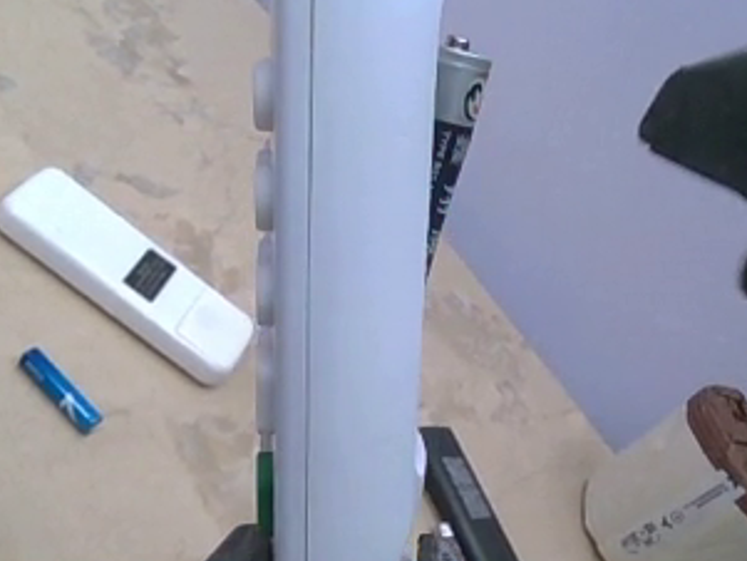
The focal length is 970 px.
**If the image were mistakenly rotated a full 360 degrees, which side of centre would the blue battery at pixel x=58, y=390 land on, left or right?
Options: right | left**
left

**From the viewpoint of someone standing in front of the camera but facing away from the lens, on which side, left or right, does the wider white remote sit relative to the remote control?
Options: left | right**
left

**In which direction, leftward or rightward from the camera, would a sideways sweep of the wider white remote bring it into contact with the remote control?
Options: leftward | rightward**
rightward

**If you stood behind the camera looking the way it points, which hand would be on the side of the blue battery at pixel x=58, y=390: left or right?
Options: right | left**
left

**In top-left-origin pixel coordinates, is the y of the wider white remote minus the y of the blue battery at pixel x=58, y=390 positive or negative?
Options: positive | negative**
negative

